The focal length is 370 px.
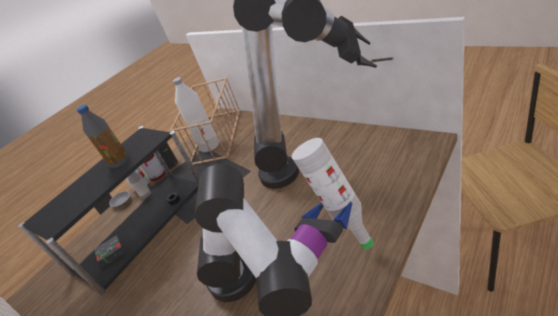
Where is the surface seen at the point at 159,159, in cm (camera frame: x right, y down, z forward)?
(-44.2, 0.6, 137.4)

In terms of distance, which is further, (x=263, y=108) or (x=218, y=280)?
(x=263, y=108)

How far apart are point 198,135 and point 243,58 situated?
1.169ft

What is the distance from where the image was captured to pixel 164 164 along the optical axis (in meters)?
1.39

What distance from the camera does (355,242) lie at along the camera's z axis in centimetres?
97.1

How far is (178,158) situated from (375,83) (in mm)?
835

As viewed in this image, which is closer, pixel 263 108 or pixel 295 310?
pixel 295 310

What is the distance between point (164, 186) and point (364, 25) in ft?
2.93

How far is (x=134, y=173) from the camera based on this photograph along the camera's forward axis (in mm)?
1334

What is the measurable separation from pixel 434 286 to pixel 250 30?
1.52 m

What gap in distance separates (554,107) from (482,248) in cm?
77.1

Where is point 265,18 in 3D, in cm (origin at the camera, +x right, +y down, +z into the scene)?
(-3.3, -33.7, 89.9)

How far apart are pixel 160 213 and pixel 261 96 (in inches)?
21.83

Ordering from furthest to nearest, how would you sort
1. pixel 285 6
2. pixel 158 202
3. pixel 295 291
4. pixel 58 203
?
1. pixel 158 202
2. pixel 58 203
3. pixel 285 6
4. pixel 295 291

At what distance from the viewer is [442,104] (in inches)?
45.08

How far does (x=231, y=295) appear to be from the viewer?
0.92m

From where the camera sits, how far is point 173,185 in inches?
54.14

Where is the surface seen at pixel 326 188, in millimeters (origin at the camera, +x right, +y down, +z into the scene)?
(103, 66, 801)

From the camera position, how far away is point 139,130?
128.0 cm

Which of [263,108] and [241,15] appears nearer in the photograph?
[241,15]

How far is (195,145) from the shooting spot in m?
1.56

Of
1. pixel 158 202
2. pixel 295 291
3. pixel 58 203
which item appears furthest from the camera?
pixel 158 202

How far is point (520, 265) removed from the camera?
176.2 centimetres
